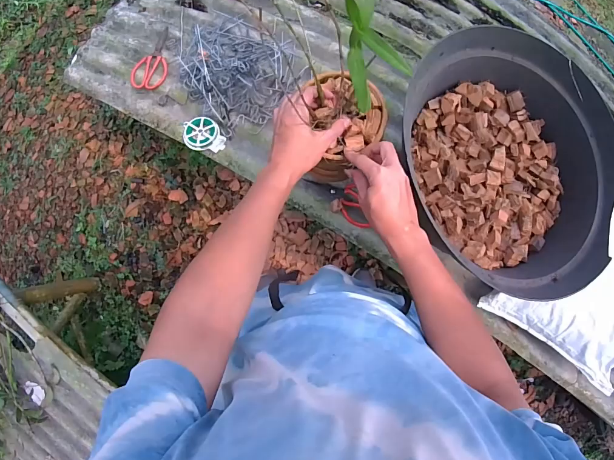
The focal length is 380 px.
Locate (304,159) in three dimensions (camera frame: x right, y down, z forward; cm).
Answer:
(-0.3, -9.6, 50.1)

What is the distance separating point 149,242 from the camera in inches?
55.42

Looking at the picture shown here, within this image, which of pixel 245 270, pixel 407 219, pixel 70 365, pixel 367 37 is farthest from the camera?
pixel 70 365

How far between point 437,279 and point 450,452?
268 millimetres

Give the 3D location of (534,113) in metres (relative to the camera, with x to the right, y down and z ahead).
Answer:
(0.488, -0.265, 0.671)

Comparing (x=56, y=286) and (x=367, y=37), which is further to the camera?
(x=56, y=286)

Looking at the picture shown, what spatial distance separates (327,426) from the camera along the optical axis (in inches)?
8.70

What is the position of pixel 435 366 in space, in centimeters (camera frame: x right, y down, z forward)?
(12.7, 12.9, 33.1)

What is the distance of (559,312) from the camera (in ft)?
2.214

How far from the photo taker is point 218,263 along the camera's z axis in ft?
1.279

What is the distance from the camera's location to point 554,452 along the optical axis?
8.52 inches

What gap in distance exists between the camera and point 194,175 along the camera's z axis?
1.439 m

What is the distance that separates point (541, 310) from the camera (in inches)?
27.47

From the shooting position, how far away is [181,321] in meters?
0.335

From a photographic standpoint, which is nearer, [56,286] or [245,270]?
[245,270]

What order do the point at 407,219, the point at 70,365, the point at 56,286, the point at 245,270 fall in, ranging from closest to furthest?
the point at 245,270 → the point at 407,219 → the point at 70,365 → the point at 56,286

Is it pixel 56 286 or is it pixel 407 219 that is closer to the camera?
pixel 407 219

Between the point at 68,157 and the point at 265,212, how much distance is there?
4.644ft

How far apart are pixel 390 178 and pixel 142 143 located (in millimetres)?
1253

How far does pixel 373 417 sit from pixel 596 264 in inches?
21.82

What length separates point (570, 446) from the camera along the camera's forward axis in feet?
0.735

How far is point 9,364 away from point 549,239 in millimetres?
1393

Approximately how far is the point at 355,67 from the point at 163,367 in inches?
12.17
